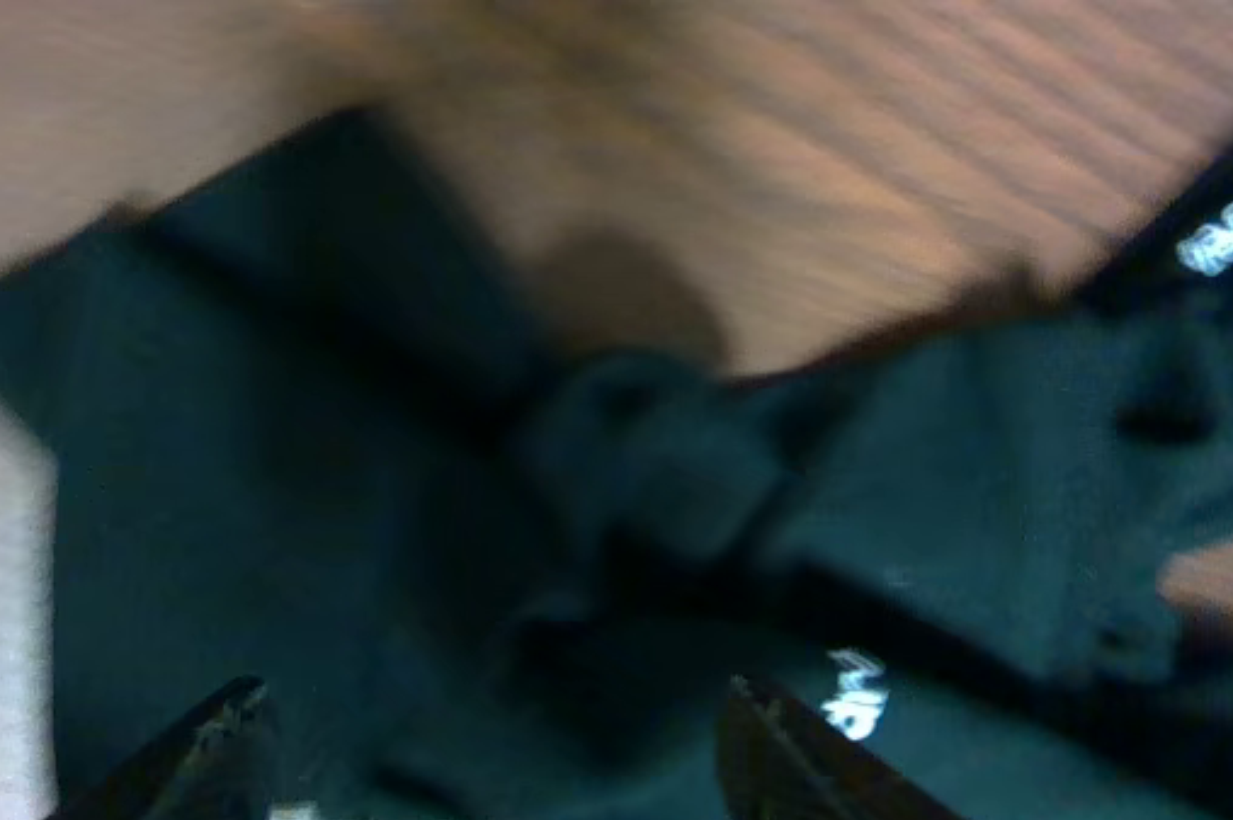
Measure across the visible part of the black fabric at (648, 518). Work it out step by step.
Actual size: about 28.9 cm
Opposite edges: (31, 427), (1154, 593)
Size in pixels = sqrt((1154 - 31)^2 + (593 - 427)^2) = 1135 px
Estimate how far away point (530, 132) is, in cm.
17.4
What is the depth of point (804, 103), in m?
0.185
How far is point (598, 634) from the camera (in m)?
0.161
